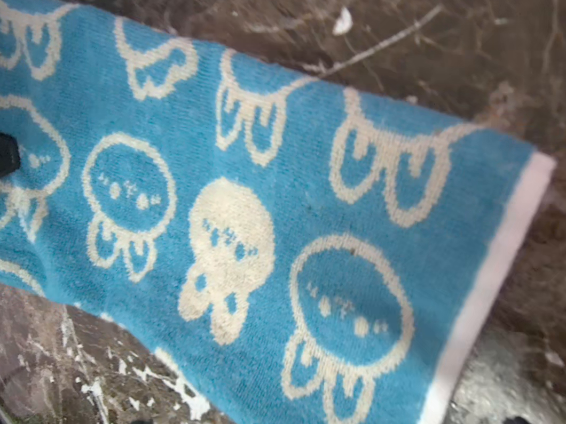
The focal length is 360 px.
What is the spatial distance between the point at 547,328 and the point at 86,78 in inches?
7.93

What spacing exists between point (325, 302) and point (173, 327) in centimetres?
9.2

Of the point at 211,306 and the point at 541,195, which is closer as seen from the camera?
the point at 541,195

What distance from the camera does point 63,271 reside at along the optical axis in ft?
0.645

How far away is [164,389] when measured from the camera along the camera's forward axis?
0.224m

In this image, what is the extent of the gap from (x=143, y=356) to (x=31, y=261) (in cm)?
8.2

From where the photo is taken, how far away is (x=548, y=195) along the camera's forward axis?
0.315 feet

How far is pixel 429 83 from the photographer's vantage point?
117 mm

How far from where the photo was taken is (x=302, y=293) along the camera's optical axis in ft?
0.447

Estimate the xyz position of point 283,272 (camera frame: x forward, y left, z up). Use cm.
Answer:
(14.2, -0.1, -2.3)

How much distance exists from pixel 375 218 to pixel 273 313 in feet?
0.196

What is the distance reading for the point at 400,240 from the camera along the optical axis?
11.0cm

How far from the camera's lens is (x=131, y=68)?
164 millimetres

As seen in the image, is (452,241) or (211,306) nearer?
(452,241)

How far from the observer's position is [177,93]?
156 millimetres

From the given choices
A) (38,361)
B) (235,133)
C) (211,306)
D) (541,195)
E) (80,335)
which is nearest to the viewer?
(541,195)

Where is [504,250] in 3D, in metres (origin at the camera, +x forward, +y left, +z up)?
(0.094, -0.063, -0.010)

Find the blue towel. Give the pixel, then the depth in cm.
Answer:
[238, 202], 15.0 cm
